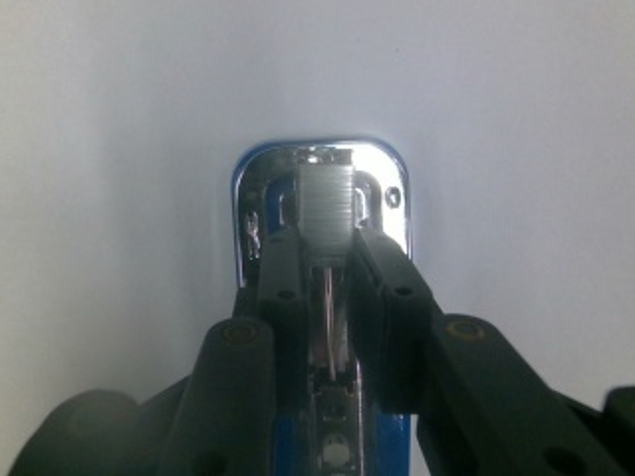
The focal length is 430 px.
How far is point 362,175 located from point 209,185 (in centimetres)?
5.7

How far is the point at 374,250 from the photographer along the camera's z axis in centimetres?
9.0

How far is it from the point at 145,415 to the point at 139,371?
10.1 centimetres

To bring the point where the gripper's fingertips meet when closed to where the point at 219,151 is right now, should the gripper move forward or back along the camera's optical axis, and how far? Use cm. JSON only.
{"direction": "forward", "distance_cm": 3.3}

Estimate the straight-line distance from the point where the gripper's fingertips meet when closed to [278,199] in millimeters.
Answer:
27

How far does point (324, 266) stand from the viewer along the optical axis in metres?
0.097

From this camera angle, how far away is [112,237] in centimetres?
14.6

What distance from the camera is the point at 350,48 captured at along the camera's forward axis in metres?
0.146

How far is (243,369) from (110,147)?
4.52 inches

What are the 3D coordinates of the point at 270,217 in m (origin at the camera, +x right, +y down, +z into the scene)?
(-0.014, -0.006, 0.128)

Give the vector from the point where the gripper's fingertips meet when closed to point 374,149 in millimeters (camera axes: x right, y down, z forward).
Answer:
(15, -32, 13)

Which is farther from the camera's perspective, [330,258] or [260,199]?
[260,199]

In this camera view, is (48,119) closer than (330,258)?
No

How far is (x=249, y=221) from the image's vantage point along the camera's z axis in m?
0.126

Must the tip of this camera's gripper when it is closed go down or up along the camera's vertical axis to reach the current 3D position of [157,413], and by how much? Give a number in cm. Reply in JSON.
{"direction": "down", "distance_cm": 1.8}

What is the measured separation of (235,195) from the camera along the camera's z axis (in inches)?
5.19

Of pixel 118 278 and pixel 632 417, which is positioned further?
pixel 118 278

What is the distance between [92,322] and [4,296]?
3.3cm

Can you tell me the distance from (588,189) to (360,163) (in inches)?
3.38

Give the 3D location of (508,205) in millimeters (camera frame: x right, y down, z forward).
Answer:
(65, -11, 151)

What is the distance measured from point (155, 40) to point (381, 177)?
0.300 feet

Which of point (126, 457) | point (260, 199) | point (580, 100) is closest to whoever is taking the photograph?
point (126, 457)

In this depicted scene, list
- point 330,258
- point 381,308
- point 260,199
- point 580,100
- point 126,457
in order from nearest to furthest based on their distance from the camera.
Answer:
1. point 126,457
2. point 381,308
3. point 330,258
4. point 260,199
5. point 580,100

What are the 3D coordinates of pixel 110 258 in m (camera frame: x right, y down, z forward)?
(-0.073, 0.007, 0.147)

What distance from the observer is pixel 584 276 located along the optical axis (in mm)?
153

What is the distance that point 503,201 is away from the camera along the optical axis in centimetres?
15.0

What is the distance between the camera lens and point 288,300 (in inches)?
2.95
